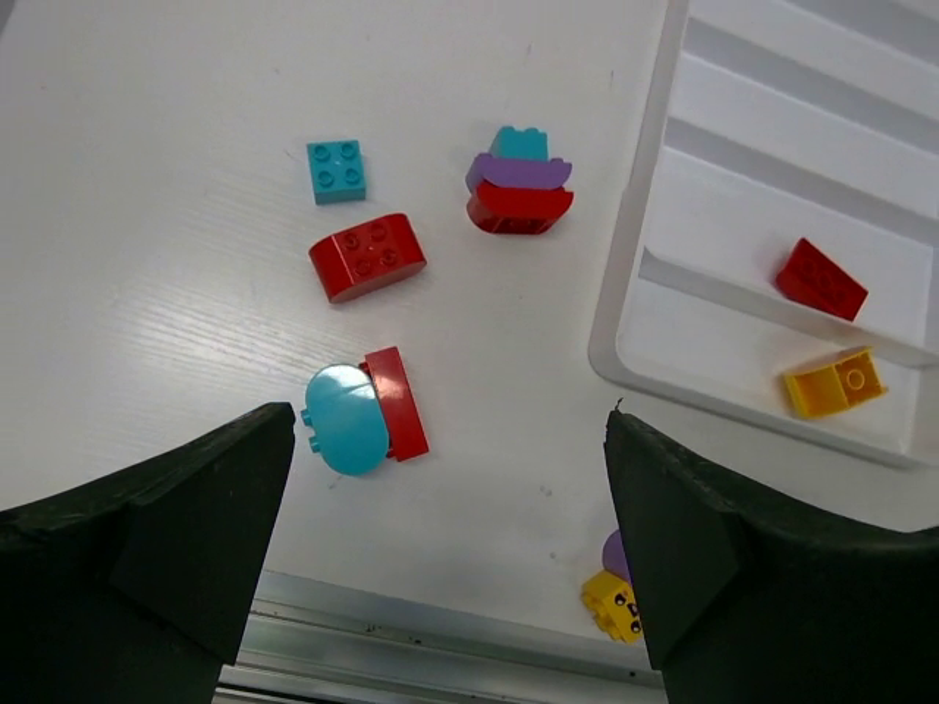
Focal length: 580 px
Operator: The purple brick @ (503, 172) to the right of fingertips?
Robot: yep
Operator: is the yellow lego @ (608, 594) right of my fingertips?
Robot: yep
Operator: From the yellow lego @ (608, 594), is the purple brick @ (503, 172) down or up in the frame?
Robot: up
